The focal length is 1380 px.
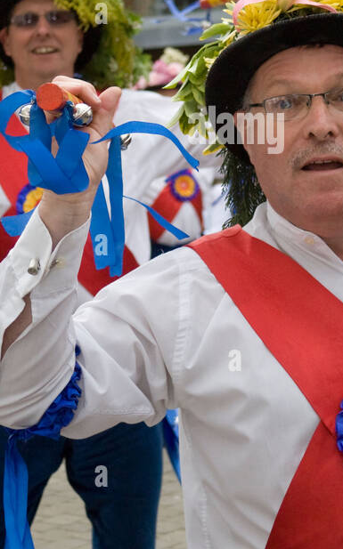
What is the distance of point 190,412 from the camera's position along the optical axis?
2.47m

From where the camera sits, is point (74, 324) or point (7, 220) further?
point (7, 220)

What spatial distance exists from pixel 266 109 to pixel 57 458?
156 cm

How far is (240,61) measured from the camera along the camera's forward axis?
8.51ft

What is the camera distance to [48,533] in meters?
6.34

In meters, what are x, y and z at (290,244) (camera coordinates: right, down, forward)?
(0.22, -0.06, 2.52)

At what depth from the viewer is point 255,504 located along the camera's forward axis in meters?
2.39

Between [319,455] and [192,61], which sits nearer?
[319,455]

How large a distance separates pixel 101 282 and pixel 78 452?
0.47m

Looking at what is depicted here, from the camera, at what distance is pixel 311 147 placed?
8.05 ft

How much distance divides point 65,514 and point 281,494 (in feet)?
14.4

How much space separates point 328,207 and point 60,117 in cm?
51

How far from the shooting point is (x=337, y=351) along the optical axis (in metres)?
2.40

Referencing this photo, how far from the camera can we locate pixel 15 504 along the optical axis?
2.61 m

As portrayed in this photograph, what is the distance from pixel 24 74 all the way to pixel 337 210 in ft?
6.52

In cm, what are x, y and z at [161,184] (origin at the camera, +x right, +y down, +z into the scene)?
(-4, -35, 529)

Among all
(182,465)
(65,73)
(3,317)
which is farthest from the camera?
(65,73)

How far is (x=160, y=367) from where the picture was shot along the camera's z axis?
247 centimetres

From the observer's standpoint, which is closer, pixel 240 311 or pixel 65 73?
pixel 240 311

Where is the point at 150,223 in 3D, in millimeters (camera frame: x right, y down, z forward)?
(-105, -251, 6802)

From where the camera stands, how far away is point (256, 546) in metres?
2.39

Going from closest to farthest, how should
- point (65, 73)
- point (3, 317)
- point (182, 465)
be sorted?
1. point (3, 317)
2. point (182, 465)
3. point (65, 73)
